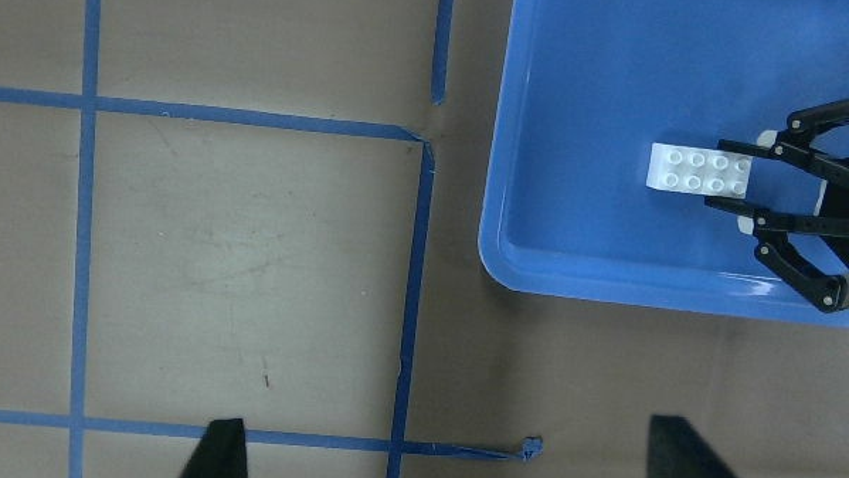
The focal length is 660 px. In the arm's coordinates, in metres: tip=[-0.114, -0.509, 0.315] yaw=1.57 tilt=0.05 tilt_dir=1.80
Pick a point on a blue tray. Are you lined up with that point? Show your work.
Blue tray: at (668, 26)
Spot straight below the gripper: (396, 222)
Error right in the picture ≈ 0.197 m
Error up in the picture ≈ 0.136 m
Picture right, in the arm's axes = (cos(yaw), sin(yaw)) = (cos(1.57), sin(1.57)) = (0.001, 1.000)
Picture up, in the arm's axes = (-sin(yaw), cos(yaw)) = (-1.000, 0.001)
Move = error right × picture right + error up × picture up = 0.197 × (0.001, 1.000) + 0.136 × (-1.000, 0.001) = (-0.136, 0.197) m
Target = tip + move = (-0.114, -0.509) + (-0.136, 0.197) = (-0.250, -0.312) m
Distance to move = √((-0.136)² + 0.197²) = 0.239 m
Lined up (within 0.02 m)? 0.239 ≥ 0.02, so no
